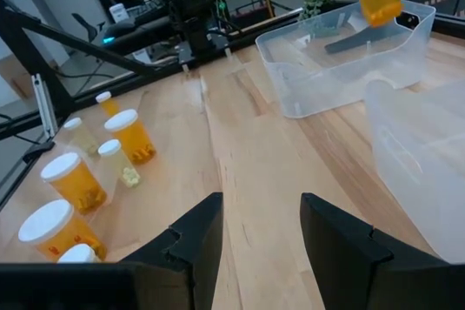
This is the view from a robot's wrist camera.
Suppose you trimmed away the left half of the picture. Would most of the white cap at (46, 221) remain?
no
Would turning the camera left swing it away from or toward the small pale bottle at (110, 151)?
toward
